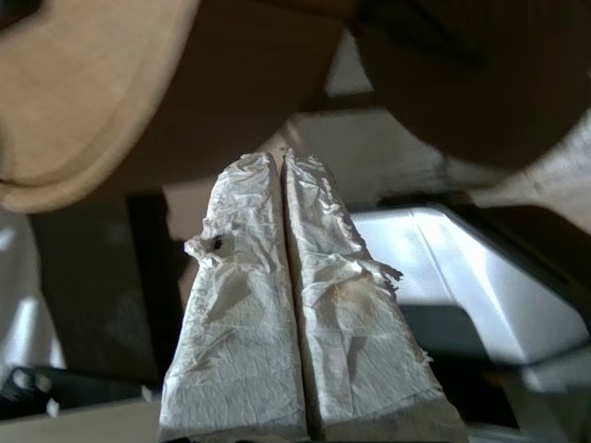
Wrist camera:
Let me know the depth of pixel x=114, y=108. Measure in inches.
Approx. 12 inches

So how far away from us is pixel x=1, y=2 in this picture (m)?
Approx. 0.32 metres

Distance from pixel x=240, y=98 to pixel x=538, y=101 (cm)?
Approx. 58 centimetres

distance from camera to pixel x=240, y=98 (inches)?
Approx. 14 inches

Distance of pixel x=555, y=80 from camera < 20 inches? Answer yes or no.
No

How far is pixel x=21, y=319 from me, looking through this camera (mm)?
Approx. 829 millimetres

